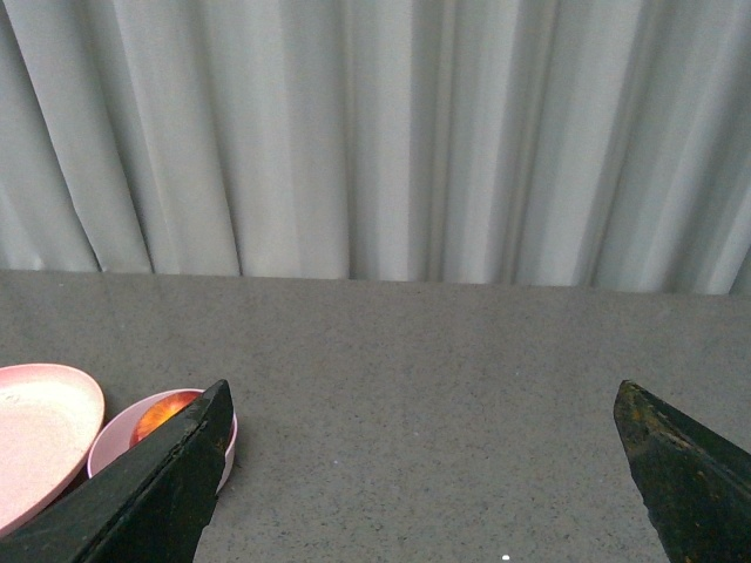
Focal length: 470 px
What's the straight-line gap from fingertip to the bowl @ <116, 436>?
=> 408 millimetres, roughly.
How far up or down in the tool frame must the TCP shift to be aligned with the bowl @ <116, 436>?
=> It's 252 millimetres down.
